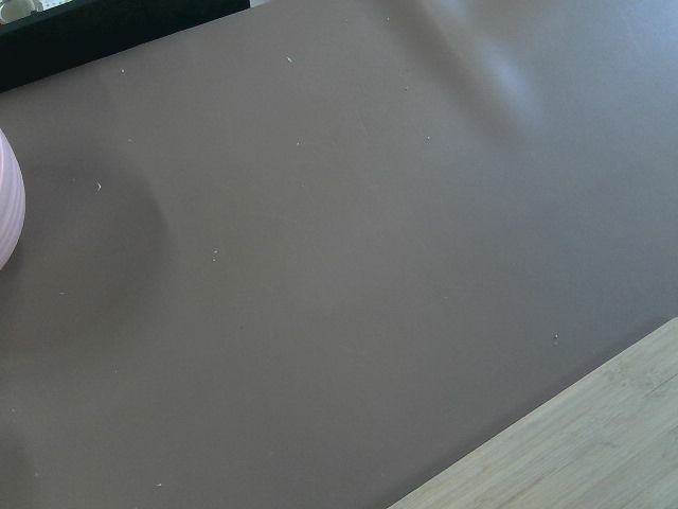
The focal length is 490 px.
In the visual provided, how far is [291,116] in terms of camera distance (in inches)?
18.25

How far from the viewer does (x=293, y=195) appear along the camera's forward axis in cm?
43.8

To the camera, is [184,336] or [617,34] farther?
[617,34]

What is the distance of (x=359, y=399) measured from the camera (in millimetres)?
387

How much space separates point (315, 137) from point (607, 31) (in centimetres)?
33.8

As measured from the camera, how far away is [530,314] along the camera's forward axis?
1.368 feet

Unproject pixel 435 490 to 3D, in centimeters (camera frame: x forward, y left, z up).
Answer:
(35.6, -7.0, -16.8)

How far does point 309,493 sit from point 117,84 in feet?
1.306

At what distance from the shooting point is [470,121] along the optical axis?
18.65 inches

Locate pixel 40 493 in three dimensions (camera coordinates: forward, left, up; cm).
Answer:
(35.3, 21.5, -17.0)

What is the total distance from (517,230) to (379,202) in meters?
0.126

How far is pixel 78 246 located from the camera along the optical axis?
41.2cm

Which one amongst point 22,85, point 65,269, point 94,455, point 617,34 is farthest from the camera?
point 617,34

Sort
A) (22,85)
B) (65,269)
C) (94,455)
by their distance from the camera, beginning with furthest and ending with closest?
(22,85) → (65,269) → (94,455)

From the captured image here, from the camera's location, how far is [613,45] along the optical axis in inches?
20.24

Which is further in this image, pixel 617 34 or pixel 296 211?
pixel 617 34

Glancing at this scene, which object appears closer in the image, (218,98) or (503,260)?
(503,260)

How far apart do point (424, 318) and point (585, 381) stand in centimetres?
13.5

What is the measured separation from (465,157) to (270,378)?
0.265m

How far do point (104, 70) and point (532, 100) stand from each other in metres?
0.415

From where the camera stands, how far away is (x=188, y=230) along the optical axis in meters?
0.422

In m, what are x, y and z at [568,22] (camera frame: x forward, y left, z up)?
(0.520, -0.242, 0.248)

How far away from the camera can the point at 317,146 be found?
455 millimetres
